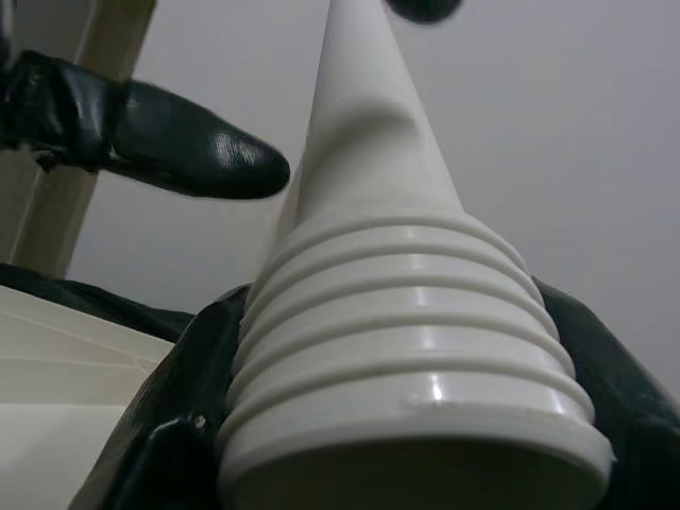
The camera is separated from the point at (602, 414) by 6.0 centimetres.
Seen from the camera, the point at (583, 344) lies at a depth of 6.5 centimetres.
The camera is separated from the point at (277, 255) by 6.5 centimetres.
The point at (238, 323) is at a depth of 7.0 centimetres.
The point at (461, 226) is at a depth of 6.1 centimetres.
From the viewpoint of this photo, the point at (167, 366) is 6.4 centimetres away.
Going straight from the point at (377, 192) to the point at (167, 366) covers 4.4 centimetres.
